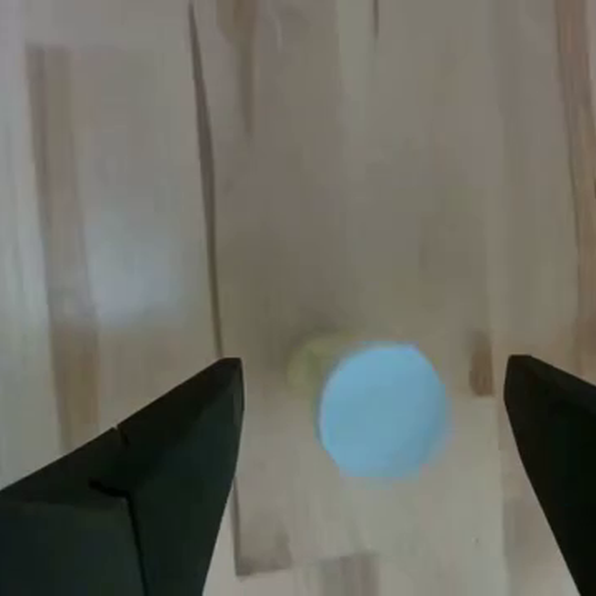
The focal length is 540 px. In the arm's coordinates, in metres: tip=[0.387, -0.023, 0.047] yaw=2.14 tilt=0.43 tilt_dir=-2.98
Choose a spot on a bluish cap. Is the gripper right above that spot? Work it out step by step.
Bluish cap: pixel (381, 408)
Spot straight below the gripper: (387, 387)
Offset right in the picture ~ -0.004 m
Offset up in the picture ~ -0.004 m
Picture right, in the arm's axes = (cos(yaw), sin(yaw)) = (cos(2.14), sin(2.14)) = (-0.539, 0.842)
Picture up, in the arm's axes = (-sin(yaw), cos(yaw)) = (-0.842, -0.539)
Move = offset right * picture right + offset up * picture up = -0.004 * (-0.539, 0.842) + (-0.004) * (-0.842, -0.539) = (0.006, -0.001) m
Target = tip + move = (0.387, -0.023) + (0.006, -0.001) = (0.393, -0.024) m
Distance to move = sqrt(0.006**2 + (-0.001)**2) = 0.006 m
Lined up (within 0.02 m)? 0.006 < 0.02, so yes
